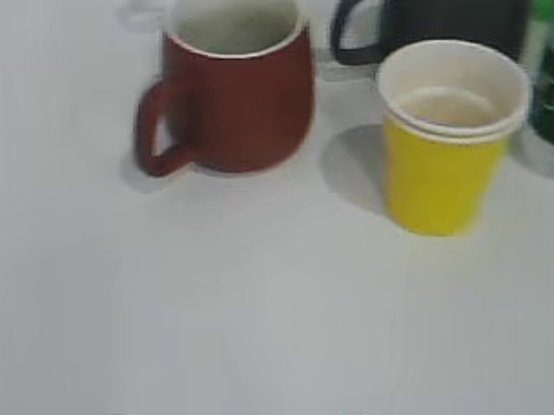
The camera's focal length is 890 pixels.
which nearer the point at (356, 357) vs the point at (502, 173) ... The point at (356, 357)
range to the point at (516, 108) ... 44.4 cm
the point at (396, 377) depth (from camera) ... 41.5 cm
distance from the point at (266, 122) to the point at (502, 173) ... 13.7 cm
